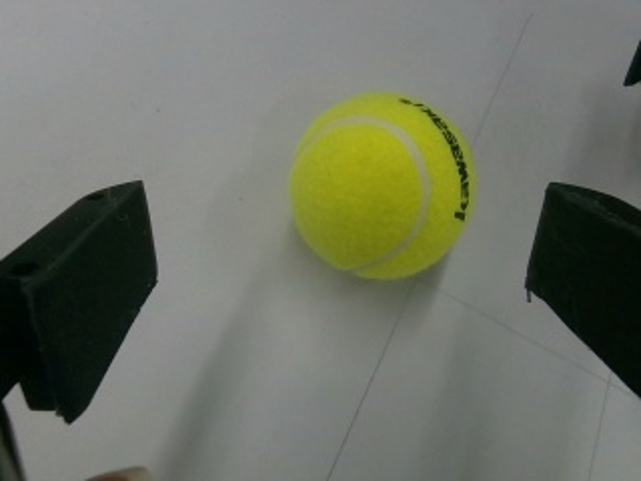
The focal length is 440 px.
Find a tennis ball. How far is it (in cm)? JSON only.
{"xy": [383, 177], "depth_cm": 13.0}
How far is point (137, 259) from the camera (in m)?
0.089
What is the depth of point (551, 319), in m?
0.188
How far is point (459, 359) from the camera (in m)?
0.176
